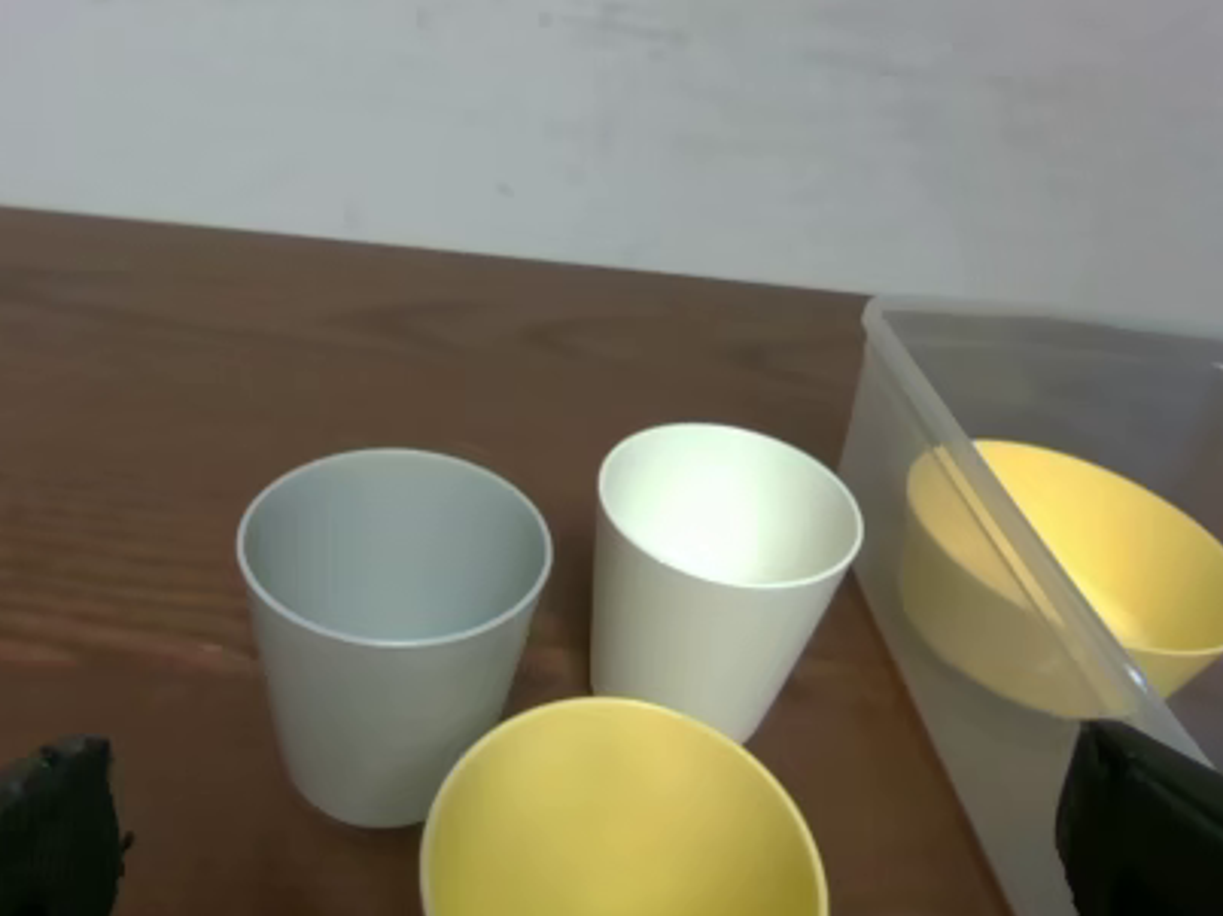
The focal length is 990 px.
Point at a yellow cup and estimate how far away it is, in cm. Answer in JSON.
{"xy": [619, 856], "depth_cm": 22.6}
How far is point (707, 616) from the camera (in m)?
0.260
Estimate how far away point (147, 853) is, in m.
0.258
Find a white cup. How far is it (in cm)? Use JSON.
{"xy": [728, 524], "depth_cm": 32.2}
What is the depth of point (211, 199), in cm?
57.6
